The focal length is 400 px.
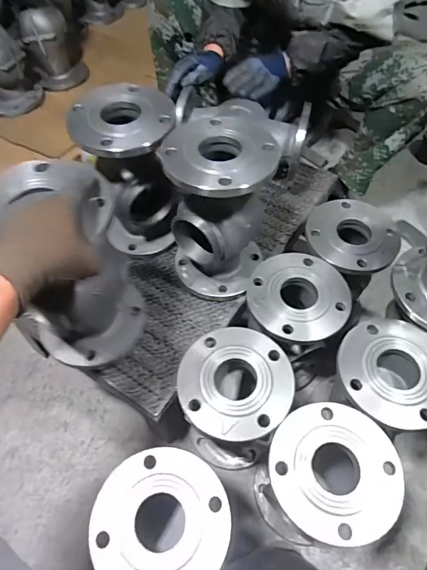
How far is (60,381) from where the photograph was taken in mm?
879

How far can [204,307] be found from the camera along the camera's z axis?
765mm

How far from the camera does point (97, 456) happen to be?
80.7 cm

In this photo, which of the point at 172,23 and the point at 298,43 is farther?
the point at 172,23

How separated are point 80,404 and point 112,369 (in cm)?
22.6

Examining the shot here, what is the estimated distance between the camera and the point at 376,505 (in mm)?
521

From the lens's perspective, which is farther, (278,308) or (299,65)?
(299,65)

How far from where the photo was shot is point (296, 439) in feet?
1.826

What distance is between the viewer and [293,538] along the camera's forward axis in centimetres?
72.3

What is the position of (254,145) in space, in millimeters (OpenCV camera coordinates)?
(62, -208, 597)

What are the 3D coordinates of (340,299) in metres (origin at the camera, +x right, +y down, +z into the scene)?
(0.216, 0.024, 0.679)

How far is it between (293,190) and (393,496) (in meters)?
0.652

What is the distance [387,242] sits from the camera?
0.746m

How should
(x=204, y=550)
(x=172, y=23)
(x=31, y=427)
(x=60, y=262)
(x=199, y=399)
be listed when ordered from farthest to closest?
(x=172, y=23), (x=31, y=427), (x=199, y=399), (x=204, y=550), (x=60, y=262)

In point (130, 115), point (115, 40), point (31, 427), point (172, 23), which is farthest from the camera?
point (115, 40)

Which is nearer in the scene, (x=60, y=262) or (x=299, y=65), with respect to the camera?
(x=60, y=262)

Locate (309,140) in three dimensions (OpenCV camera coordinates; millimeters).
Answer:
(313, -474, 1303)

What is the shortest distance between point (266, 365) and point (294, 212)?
1.386ft

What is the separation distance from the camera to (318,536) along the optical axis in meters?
0.500

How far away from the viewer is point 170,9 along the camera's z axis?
3.196 feet

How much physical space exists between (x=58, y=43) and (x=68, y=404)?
1067 mm

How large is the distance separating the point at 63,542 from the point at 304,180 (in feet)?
2.952

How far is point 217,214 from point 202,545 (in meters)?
0.460
